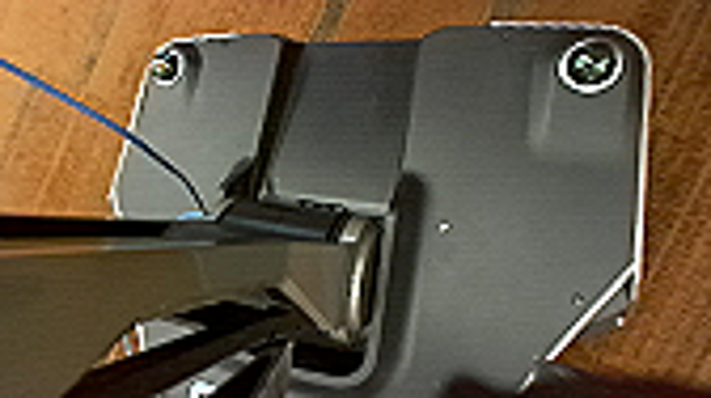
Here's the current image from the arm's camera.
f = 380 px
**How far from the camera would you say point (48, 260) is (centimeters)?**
Roughly 12.6 centimeters.

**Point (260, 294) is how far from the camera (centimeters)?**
Roughly 23.8 centimeters.

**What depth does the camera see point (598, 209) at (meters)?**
Roughly 0.362 meters.

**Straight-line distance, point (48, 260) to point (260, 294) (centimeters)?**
Roughly 12.5 centimeters.

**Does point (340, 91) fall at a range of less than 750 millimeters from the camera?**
Yep.

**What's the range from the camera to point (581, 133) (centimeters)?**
Roughly 37.9 centimeters.

